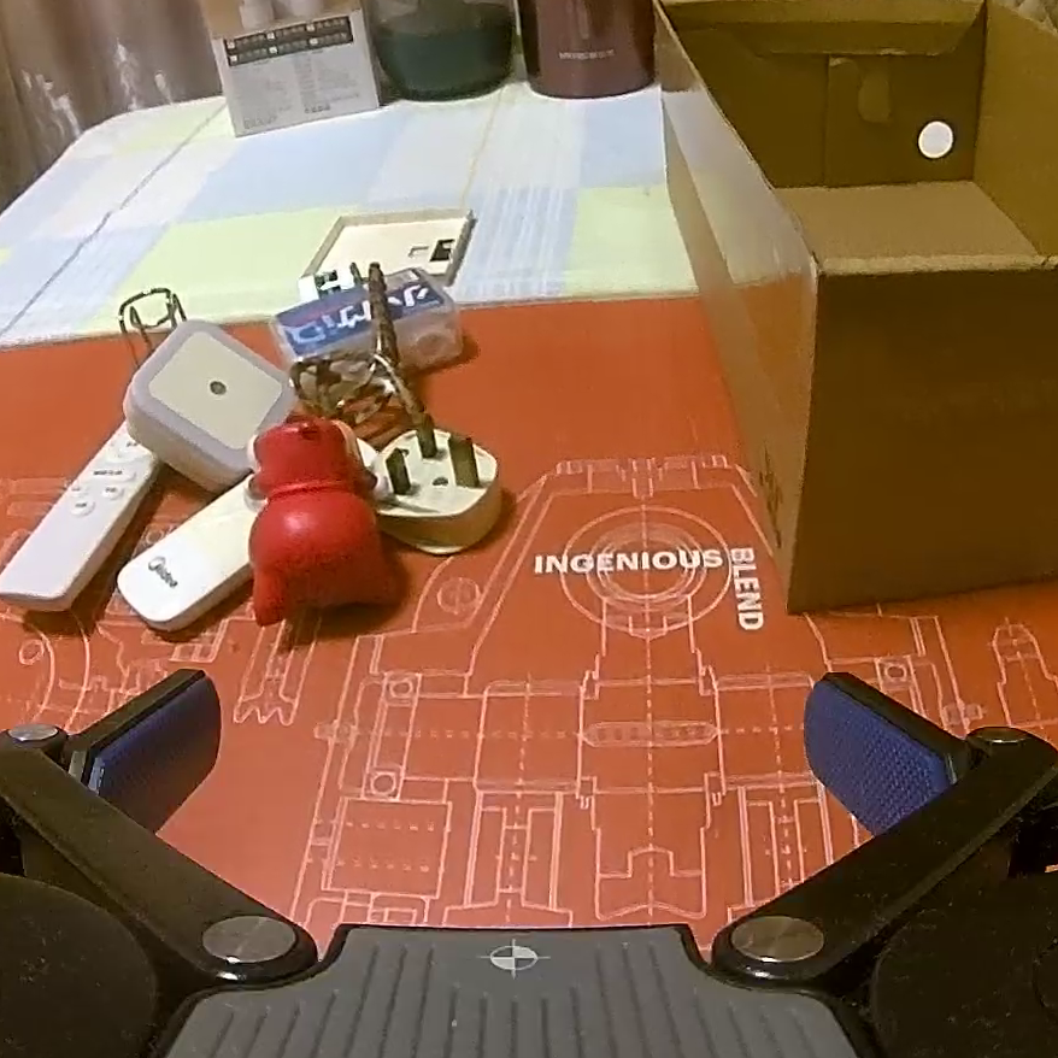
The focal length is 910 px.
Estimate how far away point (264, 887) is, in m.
0.237
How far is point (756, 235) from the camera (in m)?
0.273
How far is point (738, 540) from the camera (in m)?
0.321
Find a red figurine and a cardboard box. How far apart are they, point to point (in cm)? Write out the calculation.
Red figurine: pixel (317, 546), depth ≈ 29.4 cm
Cardboard box: pixel (1020, 323), depth ≈ 21.2 cm
Offset across the image ≈ 21.0 cm
Depth offset = 29.4 − 21.2 = 8.2 cm
Total distance = √(offset across the image² + depth offset²) = √(21.0² + 8.2²) = 22.5 cm
